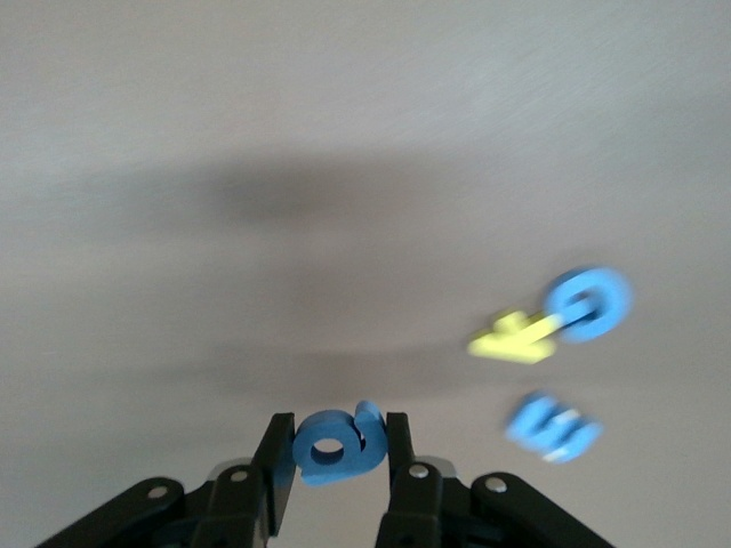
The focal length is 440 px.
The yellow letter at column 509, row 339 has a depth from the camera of 20.3 cm.
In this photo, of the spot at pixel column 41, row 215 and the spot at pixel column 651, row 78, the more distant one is the spot at pixel column 41, row 215.
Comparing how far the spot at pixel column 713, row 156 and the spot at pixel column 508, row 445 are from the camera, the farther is the spot at pixel column 508, row 445.
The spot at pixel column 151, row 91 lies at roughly 18.8 cm from the camera.
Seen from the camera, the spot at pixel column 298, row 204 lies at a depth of 19.8 cm.
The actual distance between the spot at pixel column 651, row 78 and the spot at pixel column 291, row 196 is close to 15.5 cm.
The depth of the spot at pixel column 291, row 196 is 19.7 cm.
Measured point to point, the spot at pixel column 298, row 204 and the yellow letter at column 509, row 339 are 11.4 cm apart.
